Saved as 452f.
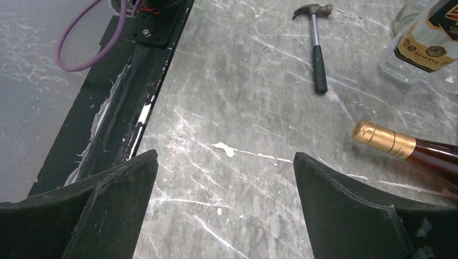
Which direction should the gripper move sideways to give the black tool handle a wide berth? left
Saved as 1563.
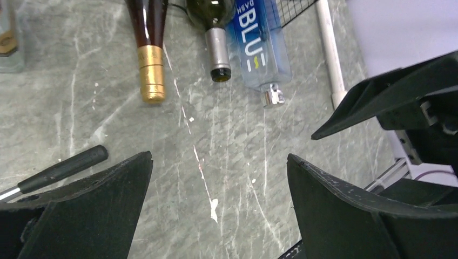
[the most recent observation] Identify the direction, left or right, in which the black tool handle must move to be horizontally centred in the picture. right
